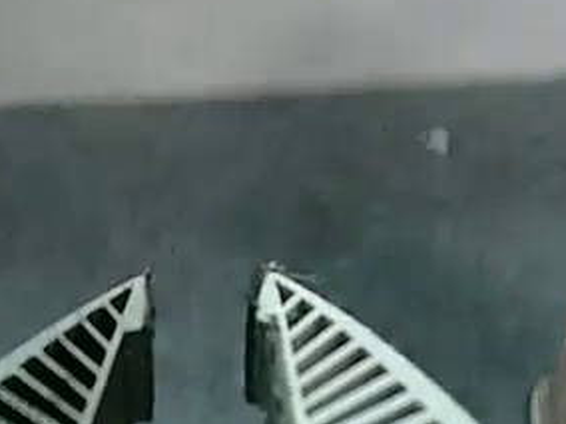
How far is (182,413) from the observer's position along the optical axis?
0.400 m

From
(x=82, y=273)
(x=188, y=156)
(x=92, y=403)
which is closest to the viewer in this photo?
(x=92, y=403)

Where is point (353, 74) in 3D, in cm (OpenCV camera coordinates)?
(4.0, -7.8, 51.4)

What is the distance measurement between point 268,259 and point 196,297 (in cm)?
4.0

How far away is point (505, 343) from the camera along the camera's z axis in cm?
41.6

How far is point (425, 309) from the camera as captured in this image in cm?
42.7

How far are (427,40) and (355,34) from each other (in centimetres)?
4.0

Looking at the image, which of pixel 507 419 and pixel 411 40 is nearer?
pixel 507 419

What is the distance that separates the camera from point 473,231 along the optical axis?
0.451 m

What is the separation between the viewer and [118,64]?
1.652ft

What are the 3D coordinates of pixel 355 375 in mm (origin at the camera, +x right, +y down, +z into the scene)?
(8, 19, 105)

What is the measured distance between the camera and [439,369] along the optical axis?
1.344 feet

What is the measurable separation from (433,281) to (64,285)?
0.587 ft

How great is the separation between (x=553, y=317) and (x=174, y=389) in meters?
0.174

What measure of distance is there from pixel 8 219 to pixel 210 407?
15.3 centimetres

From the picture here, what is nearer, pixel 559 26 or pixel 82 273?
pixel 82 273

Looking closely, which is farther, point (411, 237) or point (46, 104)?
point (46, 104)

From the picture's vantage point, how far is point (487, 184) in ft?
1.535

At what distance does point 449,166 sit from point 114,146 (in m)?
0.181

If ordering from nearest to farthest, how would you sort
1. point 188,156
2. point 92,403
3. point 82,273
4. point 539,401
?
1. point 92,403
2. point 539,401
3. point 82,273
4. point 188,156

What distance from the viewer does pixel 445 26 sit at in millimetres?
489

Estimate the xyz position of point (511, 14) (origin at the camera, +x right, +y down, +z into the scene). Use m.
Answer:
(0.120, -0.105, 0.485)

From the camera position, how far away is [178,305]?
0.433 metres
